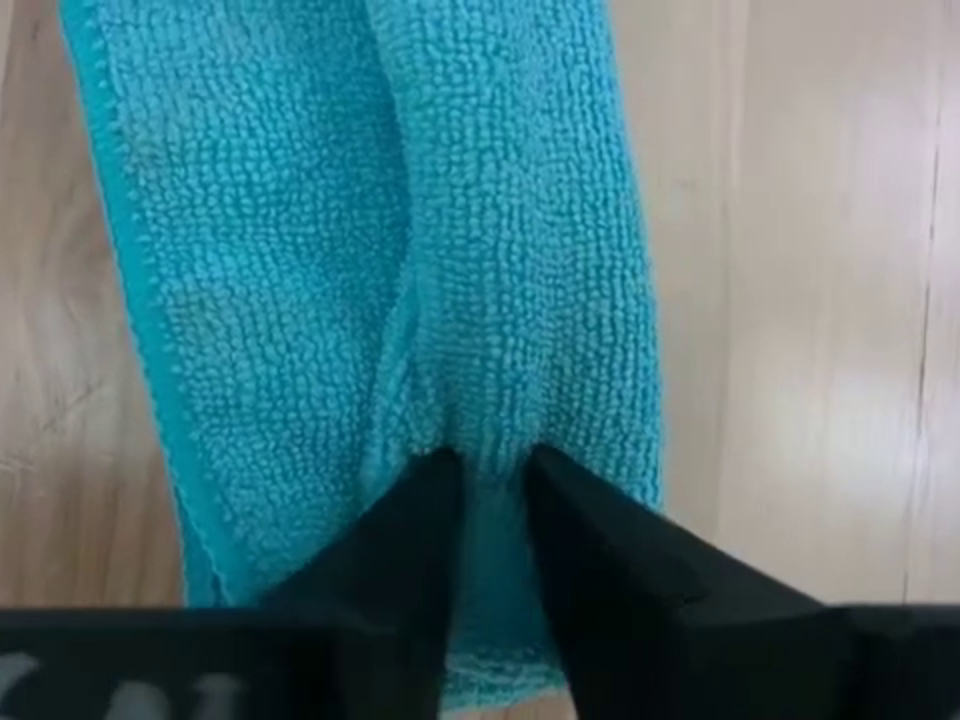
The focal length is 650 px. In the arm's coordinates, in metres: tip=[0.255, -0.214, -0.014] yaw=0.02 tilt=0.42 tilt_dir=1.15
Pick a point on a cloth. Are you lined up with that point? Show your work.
Cloth: at (495, 491)
Where the gripper would land: (485, 479)
Gap right in the picture ~ -0.002 m
Gap up in the picture ~ 0.000 m
Picture right, in the arm's axes = (cos(yaw), sin(yaw)) = (cos(0.02), sin(0.02)) = (1.000, 0.020)
Picture up, in the arm's axes = (-sin(yaw), cos(yaw)) = (-0.020, 1.000)
Move = gap right * picture right + gap up * picture up = -0.002 * (1.000, 0.020) + 0.000 * (-0.020, 1.000) = (-0.002, 0.000) m
Target = tip + move = (0.255, -0.214) + (-0.002, 0.000) = (0.253, -0.214) m
Length of the move = sqrt((-0.002)**2 + 0.000**2) = 0.002 m
Lined up (within 0.02 m)? 0.002 < 0.02, so yes
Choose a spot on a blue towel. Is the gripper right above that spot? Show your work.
Blue towel: at (485, 409)
Where the gripper would land: (485, 479)
Gap right in the picture ~ -0.004 m
Gap up in the picture ~ 0.013 m
Picture right, in the arm's axes = (cos(yaw), sin(yaw)) = (cos(0.02), sin(0.02)) = (1.000, 0.020)
Picture up, in the arm's axes = (-sin(yaw), cos(yaw)) = (-0.020, 1.000)
Move = gap right * picture right + gap up * picture up = -0.004 * (1.000, 0.020) + 0.013 * (-0.020, 1.000) = (-0.004, 0.013) m
Target = tip + move = (0.255, -0.214) + (-0.004, 0.013) = (0.251, -0.201) m
Length of the move = sqrt((-0.004)**2 + 0.013**2) = 0.014 m
Lined up (within 0.02 m)? 0.014 < 0.02, so yes
